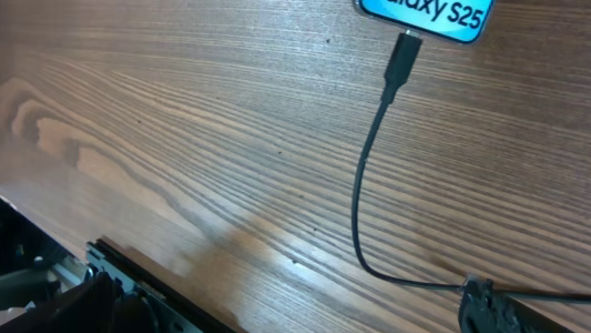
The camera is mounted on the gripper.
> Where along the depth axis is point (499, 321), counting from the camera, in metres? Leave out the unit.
0.079
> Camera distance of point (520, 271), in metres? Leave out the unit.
0.233
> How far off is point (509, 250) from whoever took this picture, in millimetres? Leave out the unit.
235
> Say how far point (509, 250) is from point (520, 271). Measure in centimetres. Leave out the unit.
1.5
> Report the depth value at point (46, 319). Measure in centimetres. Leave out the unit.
6.8
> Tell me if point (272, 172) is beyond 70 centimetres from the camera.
Nope.
